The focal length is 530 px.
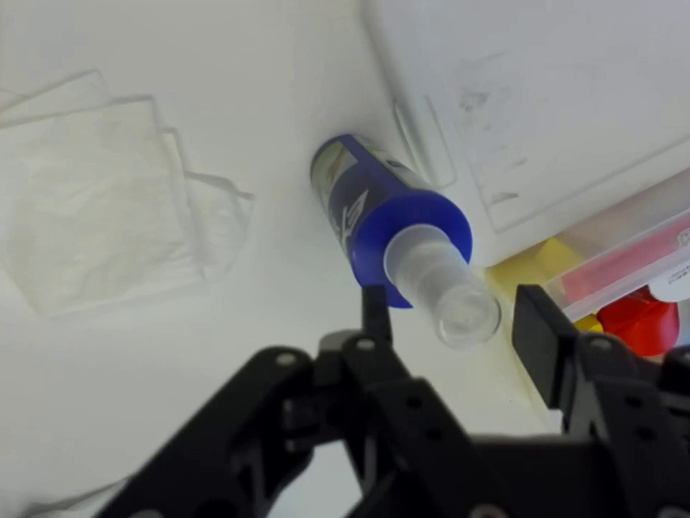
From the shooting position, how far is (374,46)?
12.26 inches

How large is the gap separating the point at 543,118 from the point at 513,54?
0.154 feet

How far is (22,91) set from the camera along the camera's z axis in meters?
0.289

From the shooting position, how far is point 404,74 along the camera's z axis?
311 mm

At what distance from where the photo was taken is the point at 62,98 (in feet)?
0.964

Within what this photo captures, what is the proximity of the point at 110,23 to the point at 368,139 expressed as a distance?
0.156 m

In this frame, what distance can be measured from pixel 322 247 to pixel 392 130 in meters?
0.089

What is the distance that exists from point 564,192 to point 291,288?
20.1cm

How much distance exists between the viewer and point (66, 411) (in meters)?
0.367

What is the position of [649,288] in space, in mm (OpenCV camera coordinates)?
(208, 20, 357)

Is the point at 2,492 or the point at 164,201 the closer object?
the point at 164,201

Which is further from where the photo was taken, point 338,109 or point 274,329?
point 274,329

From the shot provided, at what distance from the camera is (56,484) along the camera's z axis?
1.276 ft

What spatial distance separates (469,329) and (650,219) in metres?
0.257

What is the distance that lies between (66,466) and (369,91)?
33.8 centimetres

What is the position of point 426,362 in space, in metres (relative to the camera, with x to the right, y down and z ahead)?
(0.063, 0.081, 0.407)

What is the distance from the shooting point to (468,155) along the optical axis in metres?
0.342

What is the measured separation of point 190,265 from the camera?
32.2 centimetres

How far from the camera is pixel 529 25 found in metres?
0.318

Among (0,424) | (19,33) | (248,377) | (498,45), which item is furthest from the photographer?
(0,424)

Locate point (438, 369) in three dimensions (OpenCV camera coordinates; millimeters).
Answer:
(73, 87, 412)

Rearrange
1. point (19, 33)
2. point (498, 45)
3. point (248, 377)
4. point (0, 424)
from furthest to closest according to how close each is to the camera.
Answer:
point (0, 424), point (498, 45), point (19, 33), point (248, 377)

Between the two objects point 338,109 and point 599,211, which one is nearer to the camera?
point 338,109
